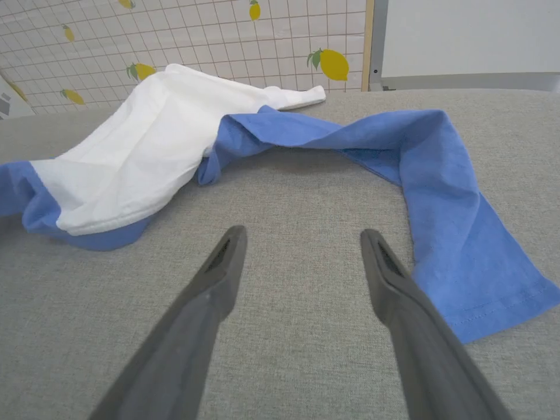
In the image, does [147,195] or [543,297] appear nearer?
[543,297]

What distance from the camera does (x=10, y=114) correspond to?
114.6cm

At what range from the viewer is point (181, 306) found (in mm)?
71

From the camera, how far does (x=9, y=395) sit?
0.624 ft

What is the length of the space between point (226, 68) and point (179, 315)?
0.95m

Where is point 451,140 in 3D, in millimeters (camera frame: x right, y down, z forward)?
(132, -53, 213)

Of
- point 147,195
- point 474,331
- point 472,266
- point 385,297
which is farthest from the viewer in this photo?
point 147,195

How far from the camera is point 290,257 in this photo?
22.0cm

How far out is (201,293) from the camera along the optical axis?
0.249 feet

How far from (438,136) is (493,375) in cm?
16.6

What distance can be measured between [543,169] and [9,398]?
1.529ft

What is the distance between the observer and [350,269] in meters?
0.21

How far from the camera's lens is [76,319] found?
0.22m

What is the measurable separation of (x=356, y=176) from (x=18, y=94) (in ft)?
4.58

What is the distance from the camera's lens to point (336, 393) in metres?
0.16

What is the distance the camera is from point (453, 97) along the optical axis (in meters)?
0.35

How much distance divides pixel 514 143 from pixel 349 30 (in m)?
0.63

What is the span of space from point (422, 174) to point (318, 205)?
8.8cm

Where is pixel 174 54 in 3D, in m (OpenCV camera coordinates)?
(-0.323, -0.475, 0.877)

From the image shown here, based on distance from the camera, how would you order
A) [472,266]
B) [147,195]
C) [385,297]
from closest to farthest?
1. [385,297]
2. [472,266]
3. [147,195]

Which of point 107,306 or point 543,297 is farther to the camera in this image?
point 107,306

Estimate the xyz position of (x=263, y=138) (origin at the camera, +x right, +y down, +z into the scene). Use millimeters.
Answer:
(-15, -64, 256)
